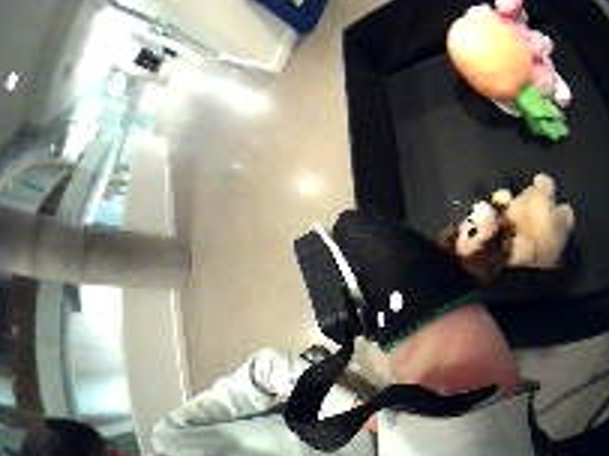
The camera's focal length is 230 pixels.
<question>What is the true 3D distance from the point at (286, 274) to the point at (253, 244)?
A. 42.2 cm B. 23.3 cm</question>
<answer>A. 42.2 cm</answer>
<question>Between the point at (226, 211) and the point at (406, 46), which is at greater depth?
A. the point at (406, 46) B. the point at (226, 211)</question>
<answer>B. the point at (226, 211)</answer>
<question>Which is the more faraway one, the point at (286, 274) or the point at (364, 64)?
A. the point at (286, 274) B. the point at (364, 64)</question>
<answer>A. the point at (286, 274)</answer>
<question>whats closer to the camera the point at (472, 154) or the point at (394, 70)
A. the point at (472, 154) B. the point at (394, 70)</question>
<answer>A. the point at (472, 154)</answer>
<question>What's the straight distance from the point at (364, 64) over to the point at (226, 211)?
A. 199.1 cm B. 292.0 cm</question>
<answer>A. 199.1 cm</answer>
<question>Estimate how far from the lens the point at (253, 244) is.
A. 373.9 cm B. 1669.2 cm C. 177.0 cm D. 790.0 cm</question>
<answer>C. 177.0 cm</answer>
<question>What's the 3D distance the point at (394, 70) to the point at (472, 154)?
A. 37.3 cm B. 19.4 cm C. 71.8 cm</question>
<answer>B. 19.4 cm</answer>
